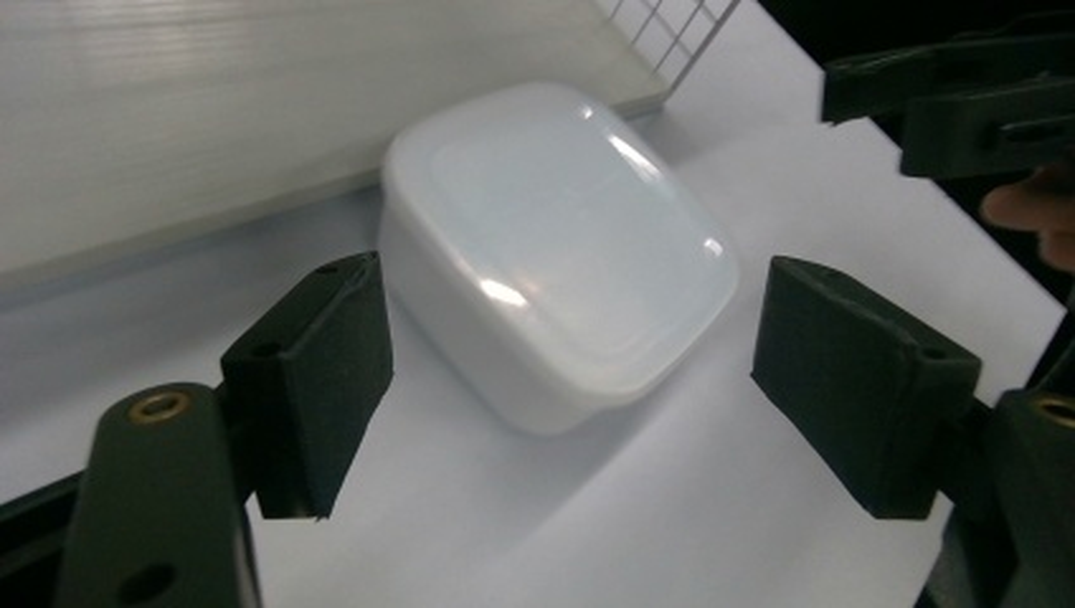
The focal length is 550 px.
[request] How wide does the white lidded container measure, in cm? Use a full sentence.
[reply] The real width of the white lidded container is roughly 12.2 centimeters.
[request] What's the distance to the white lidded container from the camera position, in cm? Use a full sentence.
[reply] The white lidded container is at a depth of 19.2 centimeters.
